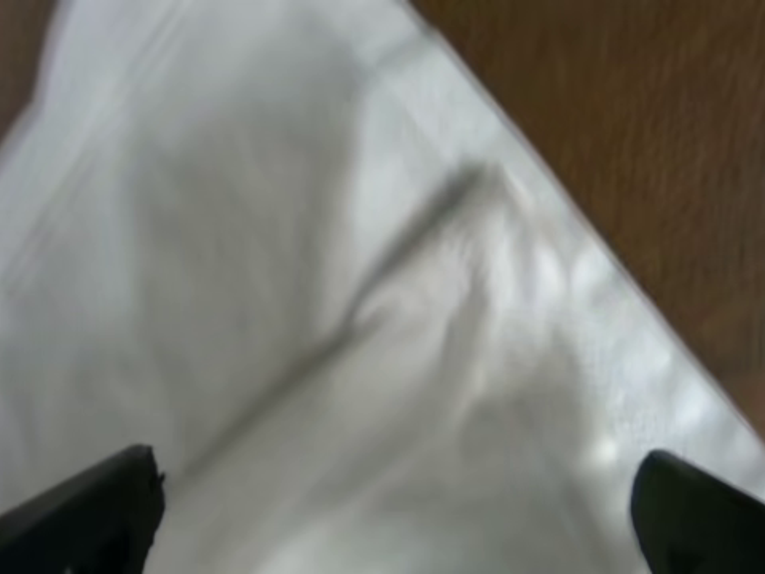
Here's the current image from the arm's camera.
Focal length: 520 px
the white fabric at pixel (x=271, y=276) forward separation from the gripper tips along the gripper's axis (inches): 3
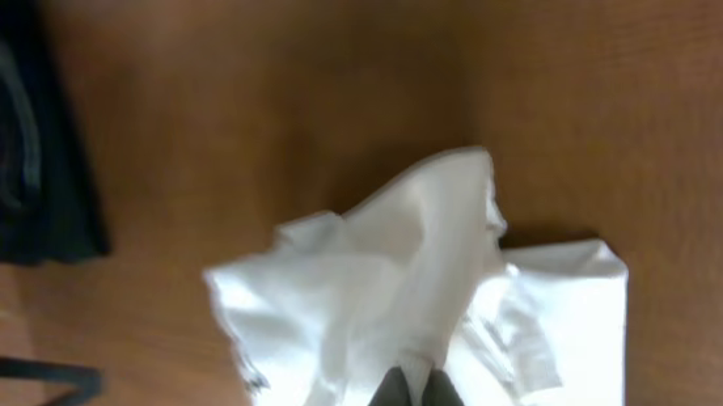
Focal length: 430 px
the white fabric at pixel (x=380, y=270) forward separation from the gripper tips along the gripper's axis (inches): 4
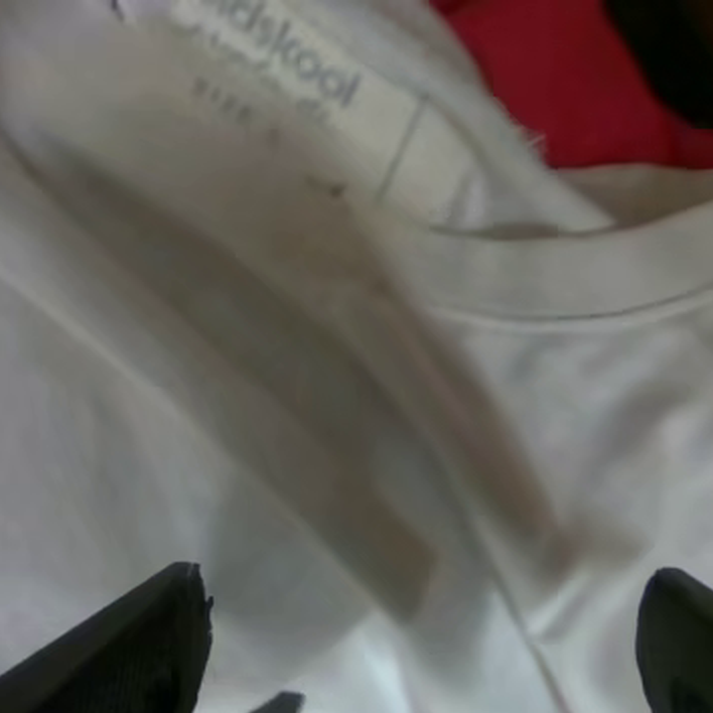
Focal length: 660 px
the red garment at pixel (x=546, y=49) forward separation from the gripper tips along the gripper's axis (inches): 3
